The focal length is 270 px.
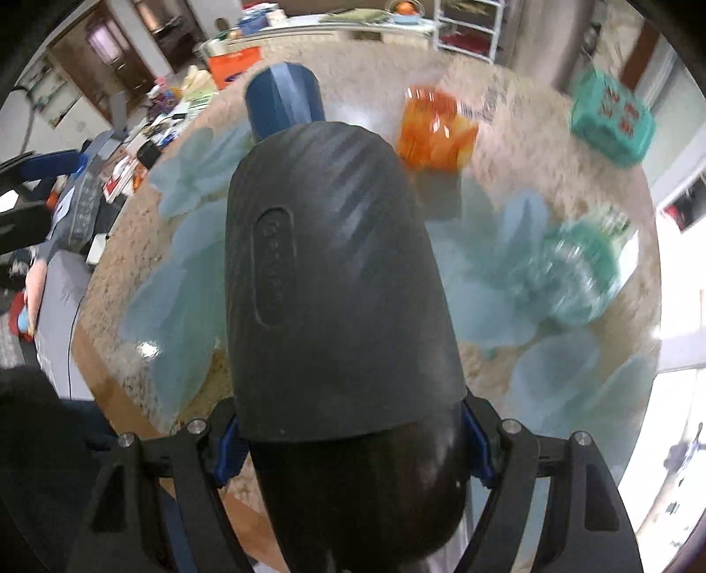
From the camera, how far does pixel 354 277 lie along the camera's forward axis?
8.0cm

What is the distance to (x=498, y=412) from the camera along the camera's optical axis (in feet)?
0.514

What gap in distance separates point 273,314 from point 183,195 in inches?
10.95

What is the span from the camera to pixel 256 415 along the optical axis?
0.224 ft

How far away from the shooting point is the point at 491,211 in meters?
0.195

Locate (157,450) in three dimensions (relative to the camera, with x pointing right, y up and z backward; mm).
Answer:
(-65, -49, -61)

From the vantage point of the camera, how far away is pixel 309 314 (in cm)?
7.3

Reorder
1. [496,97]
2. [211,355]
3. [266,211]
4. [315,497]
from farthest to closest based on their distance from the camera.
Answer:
1. [496,97]
2. [211,355]
3. [266,211]
4. [315,497]

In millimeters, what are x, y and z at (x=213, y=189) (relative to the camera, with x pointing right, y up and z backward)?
(-149, 118, -243)

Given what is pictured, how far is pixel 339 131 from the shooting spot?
0.302 ft

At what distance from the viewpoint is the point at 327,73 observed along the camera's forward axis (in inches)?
11.01

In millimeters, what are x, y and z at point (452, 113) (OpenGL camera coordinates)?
(74, 141, -159)

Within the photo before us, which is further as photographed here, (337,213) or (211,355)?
(211,355)

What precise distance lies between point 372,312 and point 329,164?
0.185ft

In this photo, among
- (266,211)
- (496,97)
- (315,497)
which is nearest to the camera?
(315,497)

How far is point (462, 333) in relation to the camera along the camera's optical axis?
0.174 meters

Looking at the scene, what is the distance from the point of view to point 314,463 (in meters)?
0.066

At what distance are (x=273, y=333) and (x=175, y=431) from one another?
0.208 metres

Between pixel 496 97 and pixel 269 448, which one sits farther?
pixel 496 97

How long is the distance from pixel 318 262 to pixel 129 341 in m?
0.274

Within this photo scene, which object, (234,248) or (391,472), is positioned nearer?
(391,472)

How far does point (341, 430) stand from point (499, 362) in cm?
14.5

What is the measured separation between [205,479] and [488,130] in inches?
13.22
